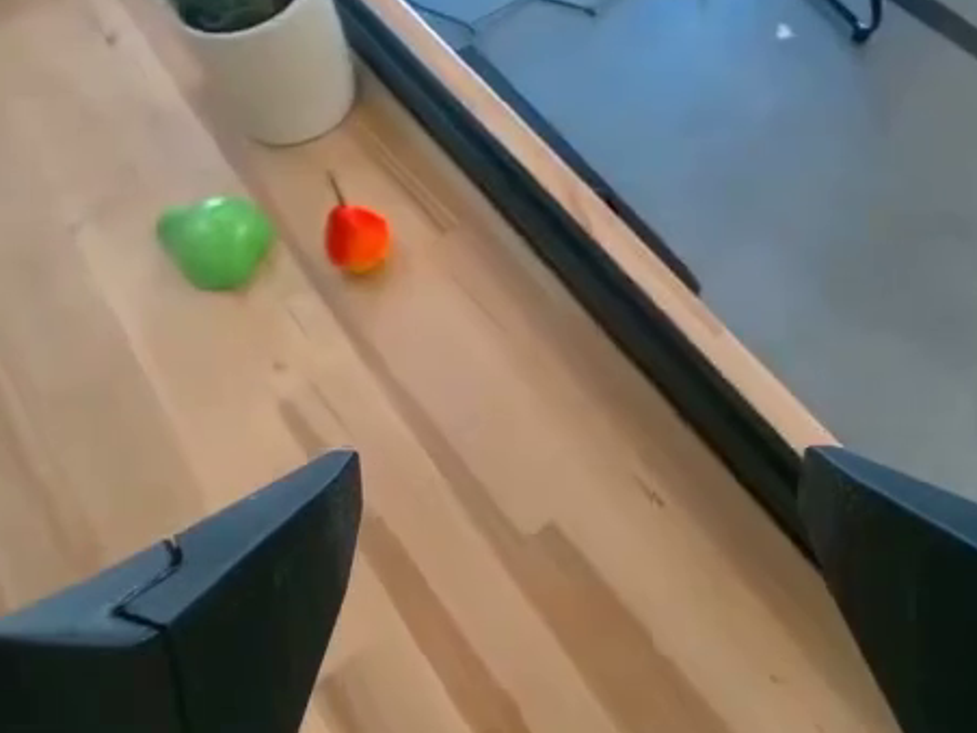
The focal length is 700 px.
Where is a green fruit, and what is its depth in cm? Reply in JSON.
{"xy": [215, 232], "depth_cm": 33.9}
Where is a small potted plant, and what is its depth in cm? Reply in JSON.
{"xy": [258, 14], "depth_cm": 33.6}
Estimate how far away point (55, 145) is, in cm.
39.8
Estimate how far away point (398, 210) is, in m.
0.36
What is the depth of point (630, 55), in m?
1.56
